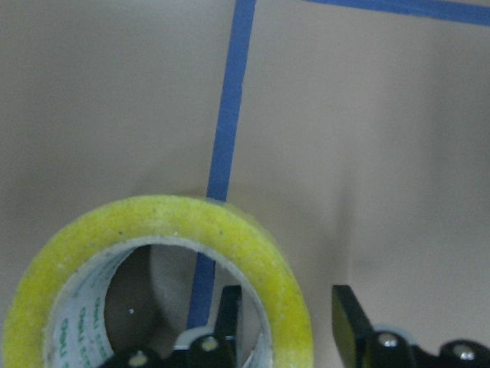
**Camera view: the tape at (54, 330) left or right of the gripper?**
From what I can see, left.

